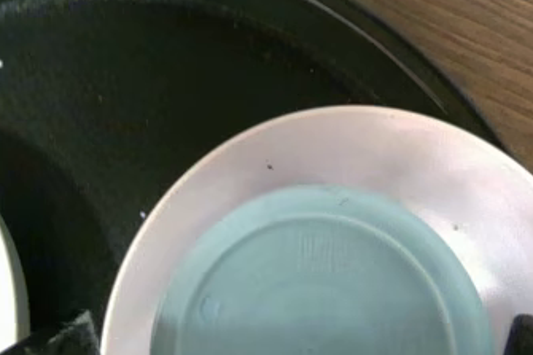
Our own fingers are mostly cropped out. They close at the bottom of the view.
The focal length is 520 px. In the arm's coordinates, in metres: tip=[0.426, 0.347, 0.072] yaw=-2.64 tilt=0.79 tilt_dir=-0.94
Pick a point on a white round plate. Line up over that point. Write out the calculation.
White round plate: at (387, 152)
Spot straight below the gripper: (324, 338)
Gap right in the picture ≈ 0.020 m
Gap up in the picture ≈ 0.047 m
Picture right, in the arm's axes = (cos(yaw), sin(yaw)) = (cos(-2.64), sin(-2.64)) = (-0.877, -0.481)
Picture up, in the arm's axes = (-sin(yaw), cos(yaw)) = (0.481, -0.877)
Move = gap right * picture right + gap up * picture up = 0.020 * (-0.877, -0.481) + 0.047 * (0.481, -0.877) = (0.005, -0.051) m
Target = tip + move = (0.426, 0.347) + (0.005, -0.051) = (0.431, 0.296) m
Distance to move = sqrt(0.005^2 + (-0.051)^2) = 0.051 m
Lined up before the move (within 0.02 m)? 0.051 >= 0.02, so no
